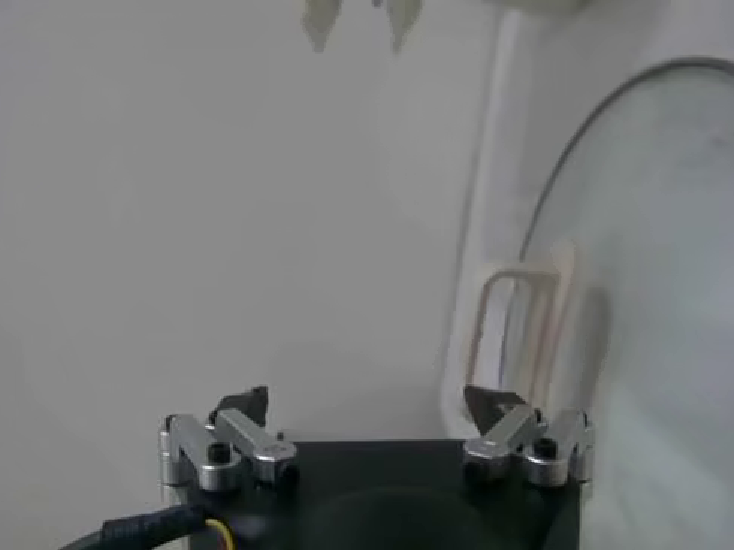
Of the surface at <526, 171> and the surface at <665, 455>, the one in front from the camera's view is the surface at <665, 455>.
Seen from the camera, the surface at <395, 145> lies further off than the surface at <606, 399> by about 41.2 cm.
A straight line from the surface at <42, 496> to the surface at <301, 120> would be 71.8 cm long.
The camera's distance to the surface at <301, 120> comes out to 66.4 cm.
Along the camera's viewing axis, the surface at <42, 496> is 75.4 cm out.
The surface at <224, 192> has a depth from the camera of 67.7 cm.
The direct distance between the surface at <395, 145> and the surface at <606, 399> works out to 48.6 cm.
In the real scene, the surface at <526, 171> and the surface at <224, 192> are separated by 41.0 cm, point to point.
